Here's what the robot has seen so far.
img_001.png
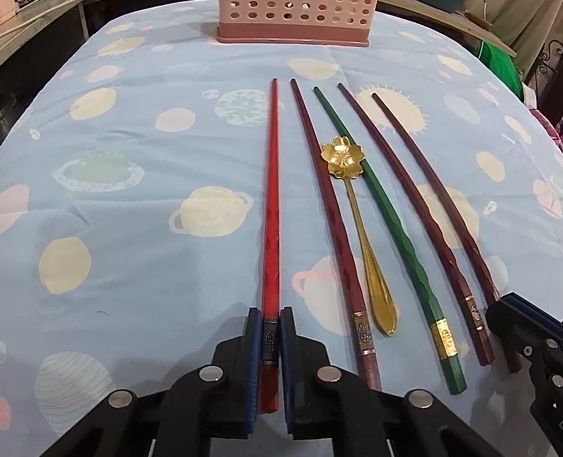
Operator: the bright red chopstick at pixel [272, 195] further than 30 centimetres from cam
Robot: No.
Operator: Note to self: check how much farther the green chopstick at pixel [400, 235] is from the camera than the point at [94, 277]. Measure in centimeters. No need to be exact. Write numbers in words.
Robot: Three centimetres.
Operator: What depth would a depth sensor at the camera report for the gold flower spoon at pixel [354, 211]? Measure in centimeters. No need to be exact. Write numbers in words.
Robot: Sixteen centimetres.
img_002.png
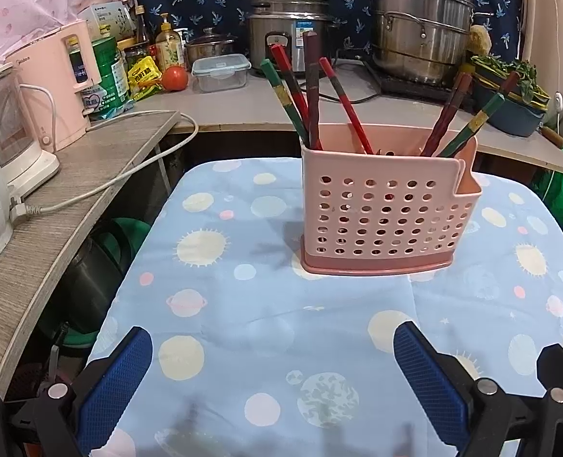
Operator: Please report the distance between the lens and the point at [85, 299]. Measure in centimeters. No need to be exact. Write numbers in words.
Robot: Forty-four centimetres.
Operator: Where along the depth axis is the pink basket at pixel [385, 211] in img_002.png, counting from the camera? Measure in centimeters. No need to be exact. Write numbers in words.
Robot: Twenty-six centimetres.
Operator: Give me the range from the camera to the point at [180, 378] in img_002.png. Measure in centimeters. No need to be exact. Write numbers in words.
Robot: Twenty-three centimetres.
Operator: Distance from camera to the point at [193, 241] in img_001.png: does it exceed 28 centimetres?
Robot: No.
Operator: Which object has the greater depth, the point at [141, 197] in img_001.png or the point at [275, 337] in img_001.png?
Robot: The point at [141, 197] in img_001.png.
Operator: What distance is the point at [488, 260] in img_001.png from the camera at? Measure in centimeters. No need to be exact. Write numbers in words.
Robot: Sixteen centimetres.
